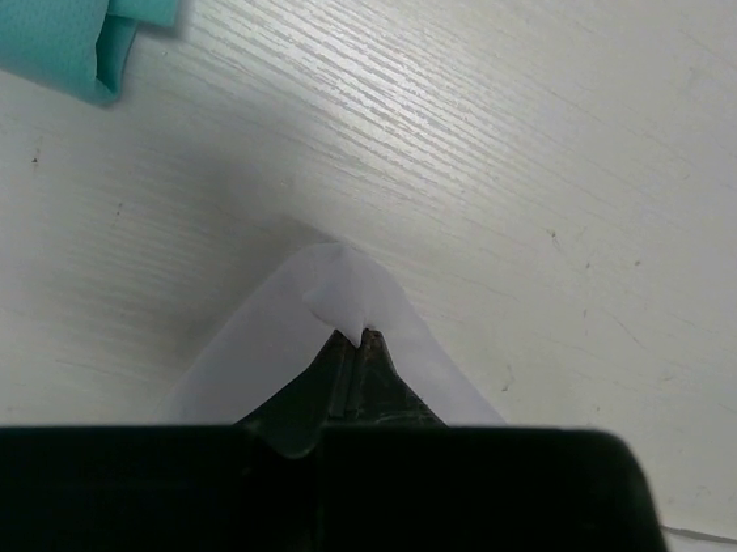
What's the camera depth reading for the spot at pixel (450, 309)? A rough figure will do.

0.18 m

Find the distance between the spot at pixel (500, 249) and the spot at pixel (450, 309). A rough figure will do.

0.03 m

Depth reading at the spot at pixel (500, 249)? A rough figure will do.

0.17 m

Give me the range from the camera to the spot at pixel (365, 246). A rough figure will do.

0.16 m

Depth-wise, which is further back, the spot at pixel (657, 403) or the spot at pixel (587, 46)?

The spot at pixel (657, 403)

